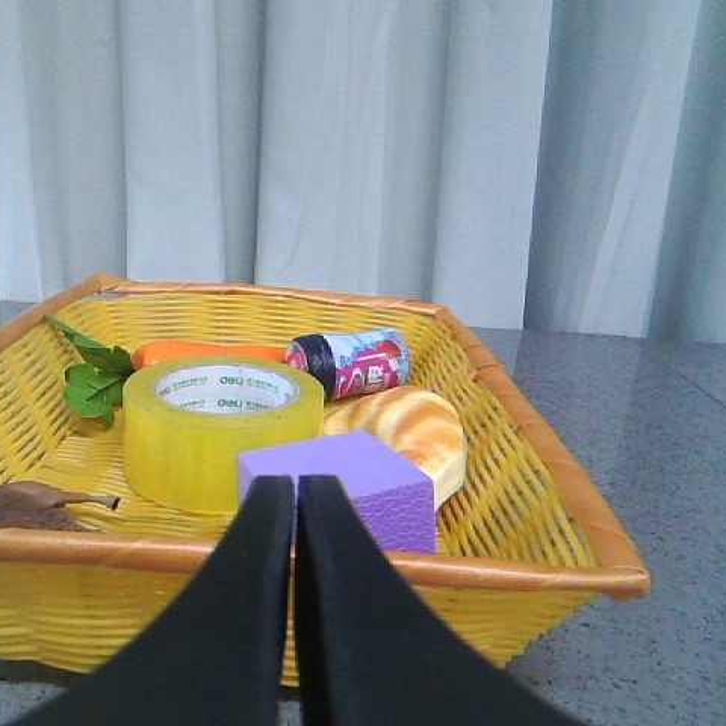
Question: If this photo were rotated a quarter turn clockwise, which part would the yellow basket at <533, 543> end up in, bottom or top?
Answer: Bottom

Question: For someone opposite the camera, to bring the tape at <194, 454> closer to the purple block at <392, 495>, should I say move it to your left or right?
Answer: Left

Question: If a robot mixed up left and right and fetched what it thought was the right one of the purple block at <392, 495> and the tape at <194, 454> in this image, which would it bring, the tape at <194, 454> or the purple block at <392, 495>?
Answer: The tape

